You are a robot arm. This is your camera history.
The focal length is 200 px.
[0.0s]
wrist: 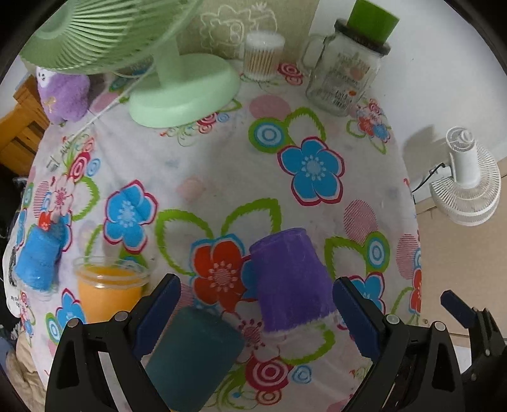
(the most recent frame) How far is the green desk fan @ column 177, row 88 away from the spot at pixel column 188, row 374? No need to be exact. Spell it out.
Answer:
thirty-two centimetres
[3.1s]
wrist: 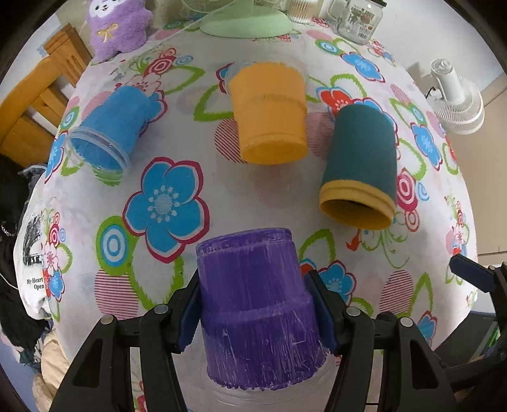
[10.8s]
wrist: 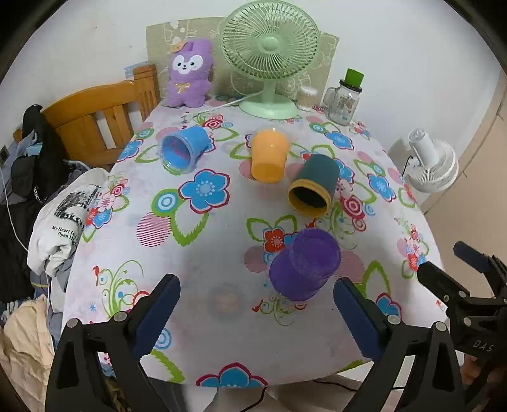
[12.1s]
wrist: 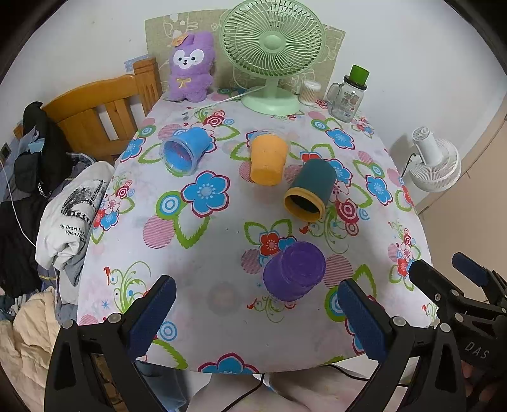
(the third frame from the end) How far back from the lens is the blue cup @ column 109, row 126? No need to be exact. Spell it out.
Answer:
eleven centimetres
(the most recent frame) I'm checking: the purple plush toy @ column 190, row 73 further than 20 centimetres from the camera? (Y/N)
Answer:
Y
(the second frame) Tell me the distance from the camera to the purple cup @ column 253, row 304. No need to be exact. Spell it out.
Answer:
seven centimetres
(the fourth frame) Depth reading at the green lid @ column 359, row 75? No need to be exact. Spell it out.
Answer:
thirty-seven centimetres
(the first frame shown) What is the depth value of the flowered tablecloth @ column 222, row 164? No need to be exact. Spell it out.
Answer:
twenty-one centimetres
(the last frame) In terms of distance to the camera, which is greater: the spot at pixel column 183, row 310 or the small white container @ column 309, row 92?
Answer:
the small white container @ column 309, row 92
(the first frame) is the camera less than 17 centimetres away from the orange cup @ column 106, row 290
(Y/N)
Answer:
Y
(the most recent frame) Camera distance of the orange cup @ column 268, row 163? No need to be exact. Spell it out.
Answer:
thirty-one centimetres
